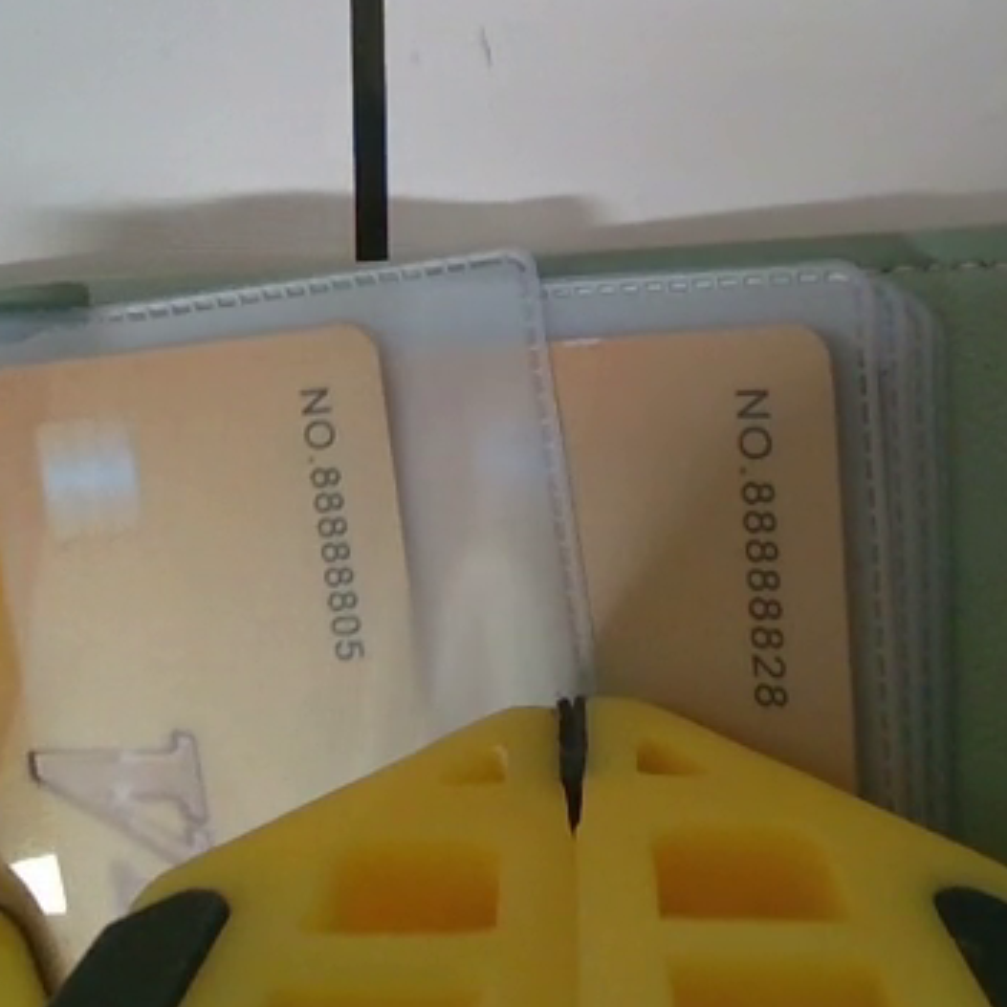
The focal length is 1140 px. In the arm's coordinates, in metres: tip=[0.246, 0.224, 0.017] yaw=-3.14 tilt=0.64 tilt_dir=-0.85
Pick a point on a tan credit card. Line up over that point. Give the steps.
Tan credit card: at (704, 443)
Where the gripper would land: (626, 734)
Error right in the image ≈ 0.011 m
Error up in the image ≈ 0.027 m
Image right, in the arm's axes = (cos(yaw), sin(yaw)) = (cos(-3.14), sin(-3.14)) = (-1.000, -0.002)
Image up, in the arm's axes = (-sin(yaw), cos(yaw)) = (0.002, -1.000)
Move = error right × image right + error up × image up = 0.011 × (-1.000, -0.002) + 0.027 × (0.002, -1.000) = (-0.011, -0.027) m
Target = tip + move = (0.246, 0.224) + (-0.011, -0.027) = (0.235, 0.197) m
Distance to move = √((-0.011)² + (-0.027)²) = 0.029 m
Lined up before the move (within 0.02 m)? 0.029 ≥ 0.02, so no
